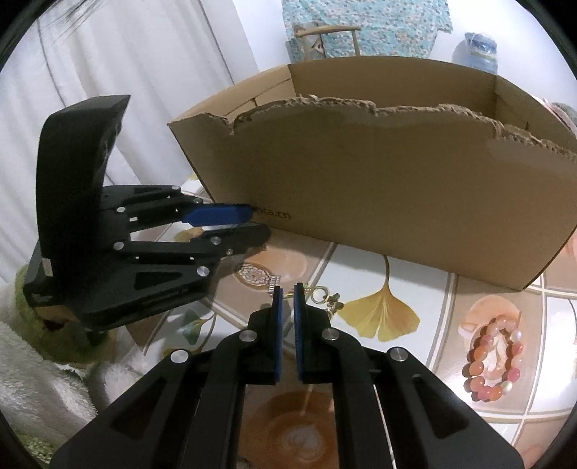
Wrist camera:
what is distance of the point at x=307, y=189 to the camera 13.7 cm, roughly.
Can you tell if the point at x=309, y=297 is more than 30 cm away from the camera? no
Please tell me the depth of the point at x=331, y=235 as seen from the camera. I'd say 16.5 cm.
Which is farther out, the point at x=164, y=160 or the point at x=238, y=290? The point at x=164, y=160 is further.
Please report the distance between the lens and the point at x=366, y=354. About 7.1 cm from the camera.
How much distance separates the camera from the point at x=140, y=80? Depth: 75.4 cm.
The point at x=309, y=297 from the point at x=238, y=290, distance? Looks like 5.6 cm.
